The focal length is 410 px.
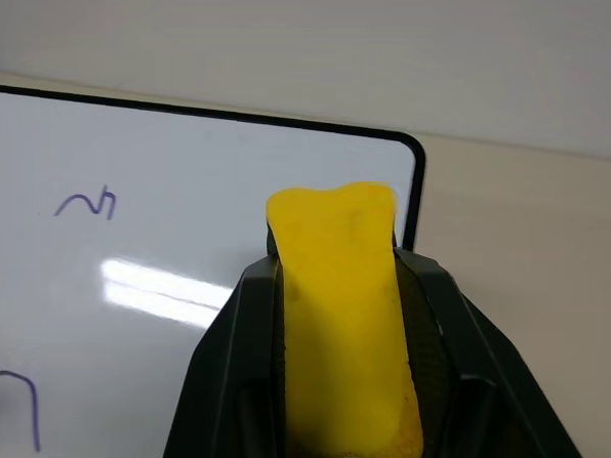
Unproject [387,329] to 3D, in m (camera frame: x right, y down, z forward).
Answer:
(0.018, 0.022, 0.088)

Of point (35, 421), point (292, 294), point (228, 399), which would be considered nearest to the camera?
point (228, 399)

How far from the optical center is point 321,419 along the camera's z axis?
0.08 meters

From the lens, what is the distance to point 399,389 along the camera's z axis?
8.3 centimetres

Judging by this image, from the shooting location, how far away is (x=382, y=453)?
78 millimetres

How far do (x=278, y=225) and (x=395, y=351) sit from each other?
4.1 centimetres

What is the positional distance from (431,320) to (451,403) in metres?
0.01

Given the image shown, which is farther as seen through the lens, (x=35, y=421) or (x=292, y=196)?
(x=35, y=421)

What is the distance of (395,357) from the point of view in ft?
0.28

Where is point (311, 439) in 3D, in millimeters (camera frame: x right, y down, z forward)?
(1, 42, 80)

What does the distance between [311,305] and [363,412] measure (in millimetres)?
24

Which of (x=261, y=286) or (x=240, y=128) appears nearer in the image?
(x=261, y=286)

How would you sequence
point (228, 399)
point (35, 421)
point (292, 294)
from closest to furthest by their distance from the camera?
point (228, 399) < point (292, 294) < point (35, 421)

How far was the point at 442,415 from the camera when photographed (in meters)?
0.07

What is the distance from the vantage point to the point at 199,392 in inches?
2.41

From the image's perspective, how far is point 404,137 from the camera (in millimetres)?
192

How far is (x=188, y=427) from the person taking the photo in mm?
57

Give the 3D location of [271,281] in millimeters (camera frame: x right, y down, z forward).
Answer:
(-7, 11, 82)

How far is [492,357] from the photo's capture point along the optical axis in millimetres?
65

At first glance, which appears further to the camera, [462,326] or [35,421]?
[35,421]
